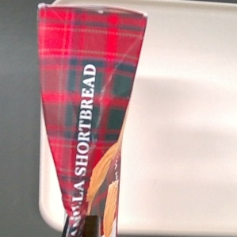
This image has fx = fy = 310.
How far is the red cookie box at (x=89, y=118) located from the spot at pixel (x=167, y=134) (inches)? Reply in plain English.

The distance separating the red cookie box at (x=89, y=118) and the spot at pixel (x=167, y=134) is roughly 9.6 in.

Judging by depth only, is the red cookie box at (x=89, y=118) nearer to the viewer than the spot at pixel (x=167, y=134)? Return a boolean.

True

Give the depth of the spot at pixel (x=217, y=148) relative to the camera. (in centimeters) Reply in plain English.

The depth of the spot at pixel (x=217, y=148) is 36.4 cm.

